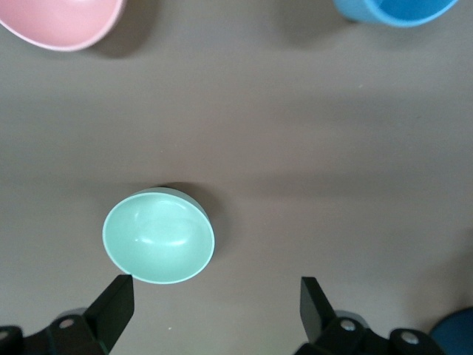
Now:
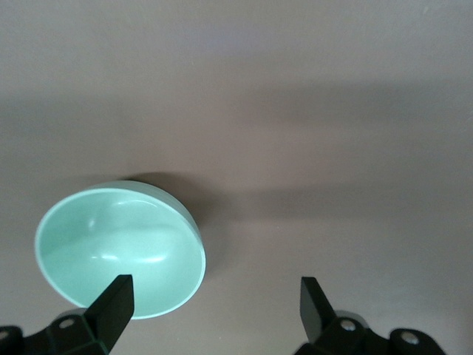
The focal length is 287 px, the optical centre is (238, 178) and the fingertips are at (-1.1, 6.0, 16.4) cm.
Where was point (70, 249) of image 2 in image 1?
[122, 234]
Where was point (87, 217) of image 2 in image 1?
[133, 212]
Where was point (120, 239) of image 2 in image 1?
[154, 228]
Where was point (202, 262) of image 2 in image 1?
[212, 245]
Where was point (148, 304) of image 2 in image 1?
[170, 274]
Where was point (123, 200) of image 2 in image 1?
[157, 201]
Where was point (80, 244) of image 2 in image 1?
[128, 231]
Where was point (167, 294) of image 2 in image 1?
[184, 267]
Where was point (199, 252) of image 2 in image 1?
[209, 238]
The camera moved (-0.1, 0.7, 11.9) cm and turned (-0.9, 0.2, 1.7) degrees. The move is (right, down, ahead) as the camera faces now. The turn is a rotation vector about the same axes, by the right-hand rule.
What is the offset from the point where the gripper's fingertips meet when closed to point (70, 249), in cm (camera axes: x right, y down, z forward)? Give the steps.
Match in image 1: (122, 234)
Lens distortion: small
Corrected for the turn = (122, 234) rotated by (0.9, -0.2, -1.7) degrees = (123, 233)
Disparity in x = 123 - 70 = 53 px
Pixels from centre = 123 - 238 = -115 px
Depth = (focal length × move right - pixels from centre × move ahead) / disparity = (287 × (-0.1) - (-115) × 11.9) / 53 = (-28.7 - (-1368.5)) / 53 = 1339.8 / 53 = 25.3 cm
Right of the camera ≈ -15.0 cm
Down from the camera ≈ 6.3 cm
From the fingertips = (right, down, depth) - fingertips = (-15.0, 6.3, 25.3) - (-1.1, 6.0, 16.4) = (-13.9, 0.3, 8.9) cm
Would closing now pinch that exact spot? no
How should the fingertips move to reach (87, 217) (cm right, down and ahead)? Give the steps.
Match in image 1: (133, 212)
Lens distortion: small
Corrected for the turn = (133, 212) rotated by (0.9, -0.2, -1.7) degrees = (133, 211)
Disparity in x = 133 - 87 = 46 px
Pixels from centre = 133 - 238 = -105 px
Depth = (focal length × move right - pixels from centre × move ahead) / disparity = (287 × (-0.1) - (-105) × 11.9) / 46 = (-28.7 - (-1249.5)) / 46 = 1220.8 / 46 = 26.5 cm
Right of the camera ≈ -14.1 cm
Down from the camera ≈ 3.6 cm
From the fingertips = (right, down, depth) - fingertips = (-14.1, 3.6, 26.5) - (-1.1, 6.0, 16.4) = (-13.0, -2.4, 10.1) cm
Would closing now pinch that exact spot? no
